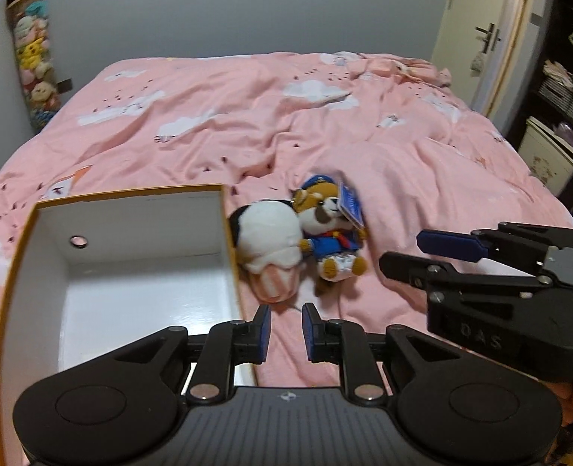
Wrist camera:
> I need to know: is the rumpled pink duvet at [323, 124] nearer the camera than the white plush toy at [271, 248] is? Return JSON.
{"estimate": false}
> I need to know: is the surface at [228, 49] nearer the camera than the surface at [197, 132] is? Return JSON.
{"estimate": false}
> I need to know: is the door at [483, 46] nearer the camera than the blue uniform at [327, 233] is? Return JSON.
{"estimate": false}
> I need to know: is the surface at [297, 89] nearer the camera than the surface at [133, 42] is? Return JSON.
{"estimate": true}
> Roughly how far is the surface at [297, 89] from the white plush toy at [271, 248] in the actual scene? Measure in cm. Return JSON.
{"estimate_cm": 51.9}
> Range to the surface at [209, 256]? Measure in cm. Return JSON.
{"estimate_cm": 34.5}
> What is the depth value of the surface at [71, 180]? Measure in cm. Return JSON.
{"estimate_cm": 36.9}
